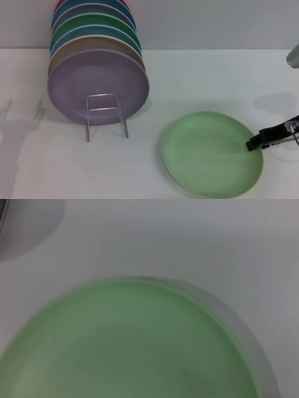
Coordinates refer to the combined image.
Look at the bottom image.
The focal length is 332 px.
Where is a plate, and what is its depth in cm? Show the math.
Location: (127, 356)
Endpoints: (6, 349), (262, 349)
Span in the image = 262 − 6 = 256 px
Actual span ≈ 21.0 cm
Depth = focal length × actual span / span in the image = 332 × 21.0 / 256 = 27.2 cm
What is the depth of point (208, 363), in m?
0.252
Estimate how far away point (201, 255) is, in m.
0.274
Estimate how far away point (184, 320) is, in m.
0.258
